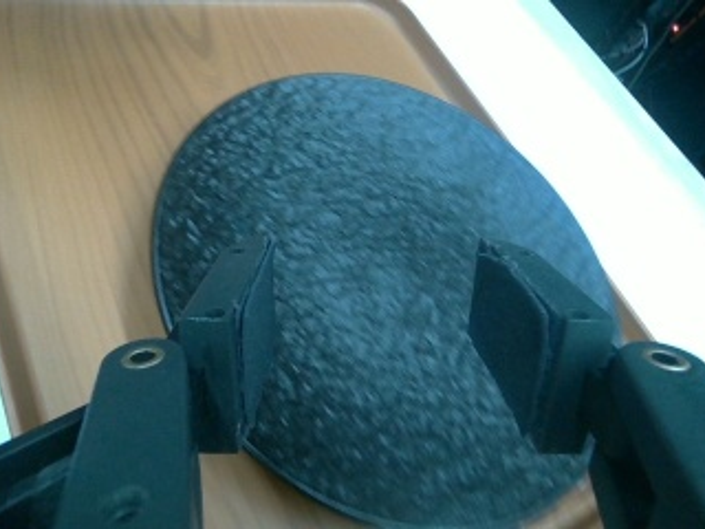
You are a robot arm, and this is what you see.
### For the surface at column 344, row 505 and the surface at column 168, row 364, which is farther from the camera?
the surface at column 344, row 505

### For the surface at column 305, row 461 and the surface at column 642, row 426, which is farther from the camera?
the surface at column 305, row 461

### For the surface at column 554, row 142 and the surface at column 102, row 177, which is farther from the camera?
the surface at column 554, row 142

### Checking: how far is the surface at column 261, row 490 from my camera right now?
approximately 15.6 cm

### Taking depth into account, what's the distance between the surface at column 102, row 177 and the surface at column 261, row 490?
approximately 13.5 cm

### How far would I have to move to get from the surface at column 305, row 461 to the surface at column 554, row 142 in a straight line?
approximately 27.6 cm

